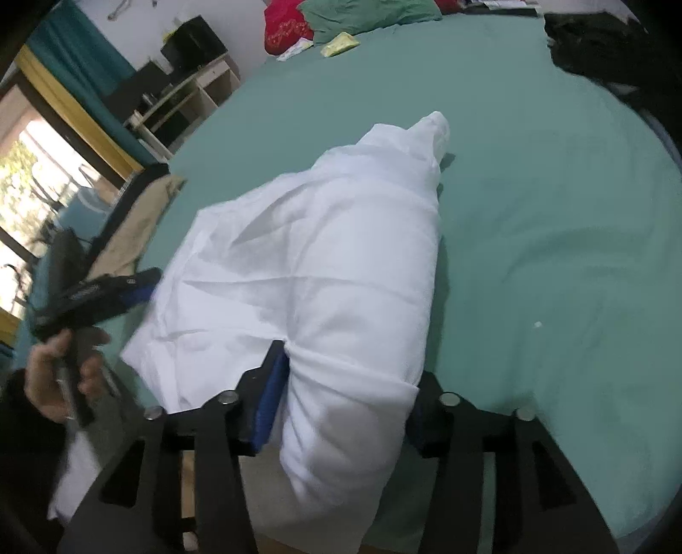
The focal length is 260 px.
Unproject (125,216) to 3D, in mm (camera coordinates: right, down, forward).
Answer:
(-418, -129, 376)

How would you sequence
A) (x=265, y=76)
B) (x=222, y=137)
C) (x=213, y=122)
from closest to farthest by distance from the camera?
(x=222, y=137)
(x=213, y=122)
(x=265, y=76)

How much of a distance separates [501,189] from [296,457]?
195 millimetres

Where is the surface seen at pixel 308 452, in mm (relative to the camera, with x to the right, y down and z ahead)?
(-10, 58, 76)

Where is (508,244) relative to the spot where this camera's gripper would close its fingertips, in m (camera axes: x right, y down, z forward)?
(0.100, -0.059, 0.004)

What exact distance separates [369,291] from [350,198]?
0.04m

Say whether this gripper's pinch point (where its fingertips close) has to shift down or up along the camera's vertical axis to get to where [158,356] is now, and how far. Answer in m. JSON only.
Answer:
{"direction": "down", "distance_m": 0.028}

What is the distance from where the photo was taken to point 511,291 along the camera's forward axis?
0.12 m

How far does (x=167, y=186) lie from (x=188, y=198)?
94mm

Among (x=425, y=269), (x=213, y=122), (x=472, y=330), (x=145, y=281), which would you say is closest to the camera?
(x=425, y=269)

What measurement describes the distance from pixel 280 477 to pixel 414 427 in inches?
3.99

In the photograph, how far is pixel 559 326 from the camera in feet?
0.33

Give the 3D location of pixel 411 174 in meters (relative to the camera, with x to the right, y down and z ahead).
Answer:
(0.037, -0.055, 0.122)

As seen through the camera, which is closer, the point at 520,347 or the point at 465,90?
the point at 520,347

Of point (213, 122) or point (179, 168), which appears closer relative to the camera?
point (179, 168)

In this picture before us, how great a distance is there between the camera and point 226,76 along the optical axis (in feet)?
4.30

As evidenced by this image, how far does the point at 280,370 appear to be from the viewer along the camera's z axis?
3.77 inches

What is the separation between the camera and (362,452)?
7.4 centimetres

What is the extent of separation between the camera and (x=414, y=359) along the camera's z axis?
3.43 inches

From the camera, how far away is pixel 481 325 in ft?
0.40

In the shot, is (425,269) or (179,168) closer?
(425,269)

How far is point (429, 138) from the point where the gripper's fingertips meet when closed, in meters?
0.15

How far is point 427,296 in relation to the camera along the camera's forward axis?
0.322 ft

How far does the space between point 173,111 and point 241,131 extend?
4.461 feet

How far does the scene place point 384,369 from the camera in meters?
0.08

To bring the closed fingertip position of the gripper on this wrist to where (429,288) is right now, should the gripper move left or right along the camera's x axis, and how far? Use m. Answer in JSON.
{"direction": "right", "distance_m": 0.034}

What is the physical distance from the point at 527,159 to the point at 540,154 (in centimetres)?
1.7
